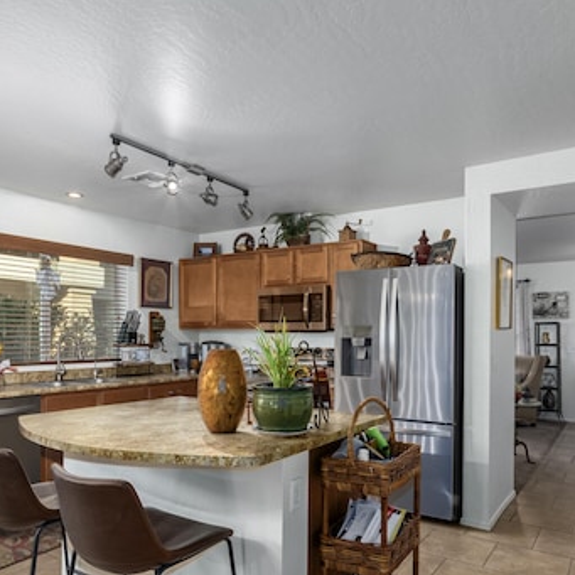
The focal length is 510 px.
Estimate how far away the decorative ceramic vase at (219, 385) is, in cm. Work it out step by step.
Endpoints: (222, 347), (222, 434)
True size ≈ 32.4 cm
Size in the image = 434 - 347 = 87 px
Distance from the camera = focal length * true size / size in the image = 510 * 32.4 / 87 = 189.9 cm
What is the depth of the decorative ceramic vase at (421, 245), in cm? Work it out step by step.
Endpoints: (422, 229), (422, 265)
True size ≈ 27.1 cm
Size in the image = 265 - 229 = 36 px
Distance from the camera = focal length * true size / size in the image = 510 * 27.1 / 36 = 383.9 cm
